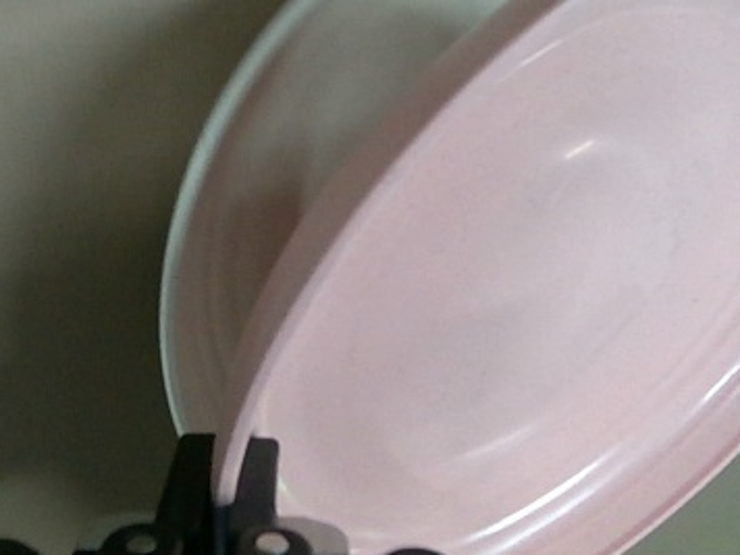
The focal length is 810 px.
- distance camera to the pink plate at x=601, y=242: 20.0 centimetres
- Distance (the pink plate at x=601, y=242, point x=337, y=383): 7.2 centimetres
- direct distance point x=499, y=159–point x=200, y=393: 8.8 centimetres
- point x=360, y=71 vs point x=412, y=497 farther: point x=412, y=497
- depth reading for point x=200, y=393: 19.2 centimetres
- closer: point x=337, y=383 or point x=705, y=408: point x=337, y=383
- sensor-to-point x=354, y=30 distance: 18.7 centimetres
